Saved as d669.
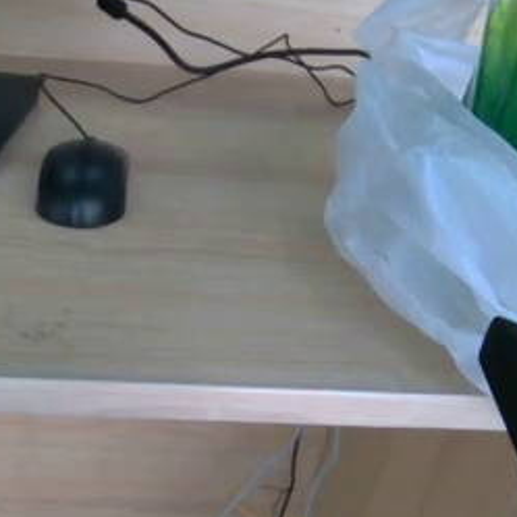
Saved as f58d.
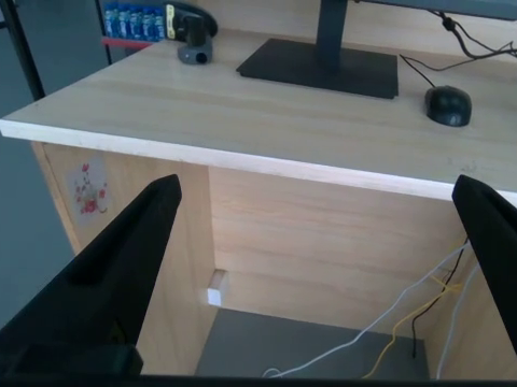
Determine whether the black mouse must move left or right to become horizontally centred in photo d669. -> Right.
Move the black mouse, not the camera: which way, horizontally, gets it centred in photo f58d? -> Left.
